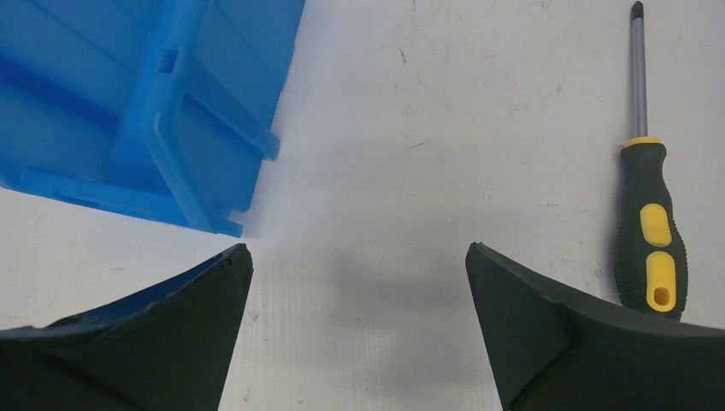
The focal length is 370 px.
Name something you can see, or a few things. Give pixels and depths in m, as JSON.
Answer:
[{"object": "screwdriver", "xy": [650, 249], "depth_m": 0.183}]

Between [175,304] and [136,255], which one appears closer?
[175,304]

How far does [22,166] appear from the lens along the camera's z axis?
22.9cm

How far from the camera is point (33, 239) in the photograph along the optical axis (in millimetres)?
287

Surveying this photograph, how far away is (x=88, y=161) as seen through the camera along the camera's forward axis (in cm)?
26.8

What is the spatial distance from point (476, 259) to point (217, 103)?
0.145 m

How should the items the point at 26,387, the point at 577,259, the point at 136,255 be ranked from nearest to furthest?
the point at 26,387 → the point at 577,259 → the point at 136,255

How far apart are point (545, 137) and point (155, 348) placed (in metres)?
0.232

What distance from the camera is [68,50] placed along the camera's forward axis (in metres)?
0.245

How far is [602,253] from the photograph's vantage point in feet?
0.692

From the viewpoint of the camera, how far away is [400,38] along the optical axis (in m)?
0.264

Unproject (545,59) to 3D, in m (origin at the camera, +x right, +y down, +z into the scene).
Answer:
(0.120, -0.098, 0.241)

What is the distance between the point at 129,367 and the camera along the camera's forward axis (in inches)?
2.87

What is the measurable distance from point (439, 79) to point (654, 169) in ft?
0.448

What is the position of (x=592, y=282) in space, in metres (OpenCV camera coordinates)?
(0.131, 0.042, 0.209)

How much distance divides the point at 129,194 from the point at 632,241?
287mm

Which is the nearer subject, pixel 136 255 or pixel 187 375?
pixel 187 375

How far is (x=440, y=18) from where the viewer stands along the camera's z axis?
0.261 metres
